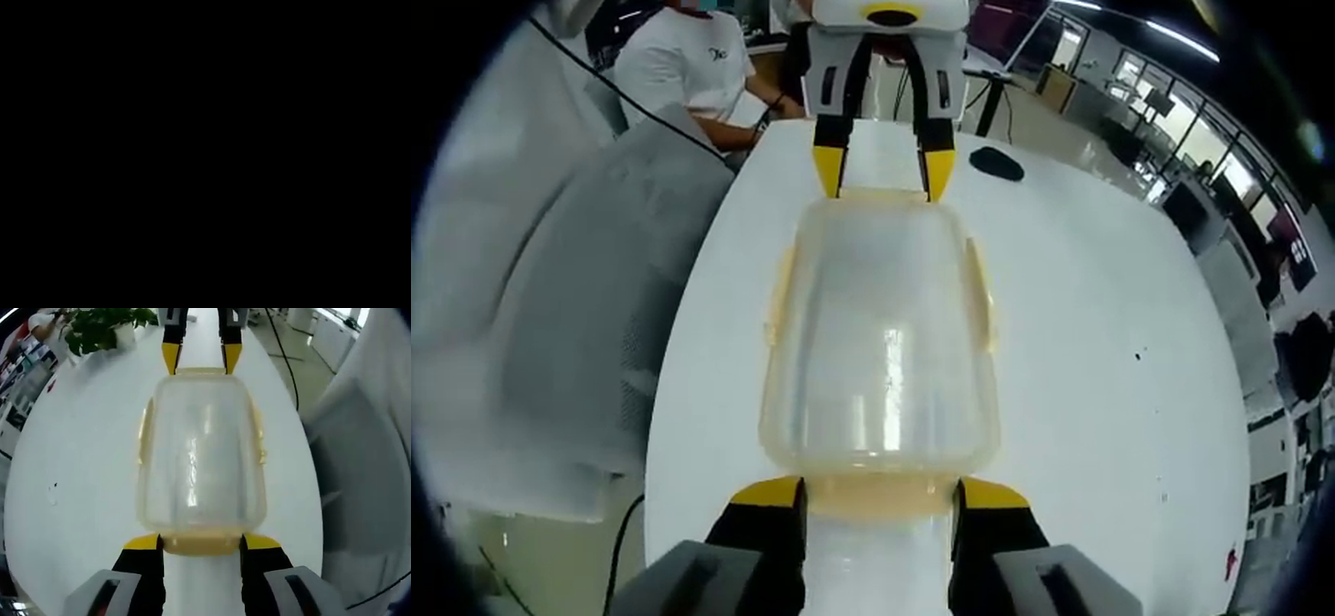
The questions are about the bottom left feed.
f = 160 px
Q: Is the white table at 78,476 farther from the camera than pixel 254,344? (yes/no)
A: no
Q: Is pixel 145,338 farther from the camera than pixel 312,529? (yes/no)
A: yes
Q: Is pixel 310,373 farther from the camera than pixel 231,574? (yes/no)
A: yes
